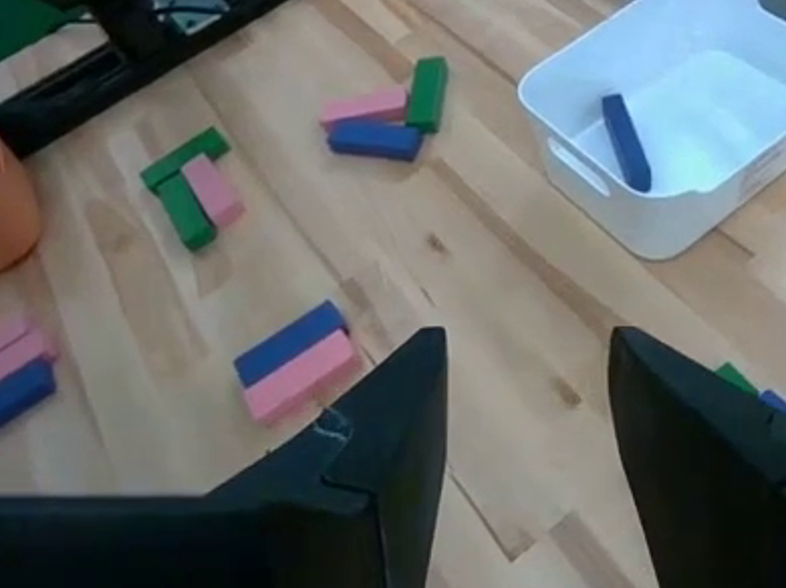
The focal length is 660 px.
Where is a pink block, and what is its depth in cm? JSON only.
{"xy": [279, 393], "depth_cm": 41.3}
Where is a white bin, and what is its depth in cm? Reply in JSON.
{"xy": [732, 81], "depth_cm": 49.1}
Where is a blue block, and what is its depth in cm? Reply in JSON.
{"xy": [25, 387], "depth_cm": 45.6}
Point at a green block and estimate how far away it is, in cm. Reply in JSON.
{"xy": [432, 65], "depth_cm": 55.4}
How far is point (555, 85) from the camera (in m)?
0.447
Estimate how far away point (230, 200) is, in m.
0.515
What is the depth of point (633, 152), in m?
0.445
